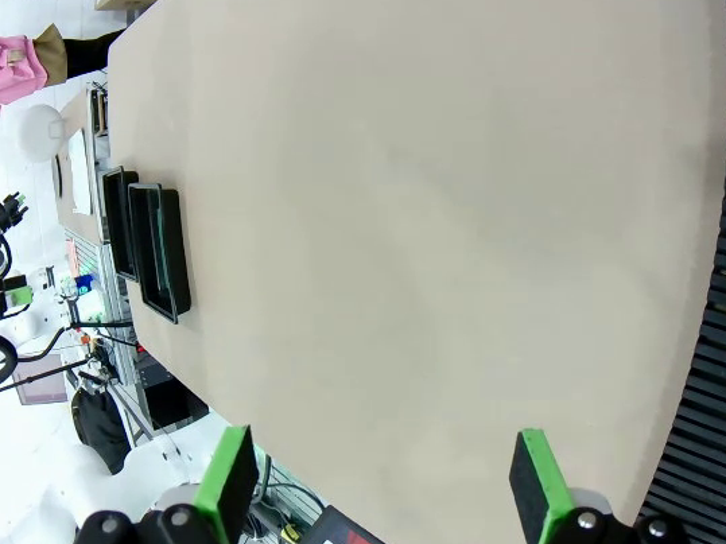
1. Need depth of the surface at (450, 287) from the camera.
30.2 cm
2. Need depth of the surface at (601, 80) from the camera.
20.4 cm
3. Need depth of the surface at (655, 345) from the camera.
20.9 cm
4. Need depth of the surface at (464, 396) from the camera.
31.1 cm
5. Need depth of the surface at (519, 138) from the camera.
24.5 cm
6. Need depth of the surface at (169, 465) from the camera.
80.7 cm
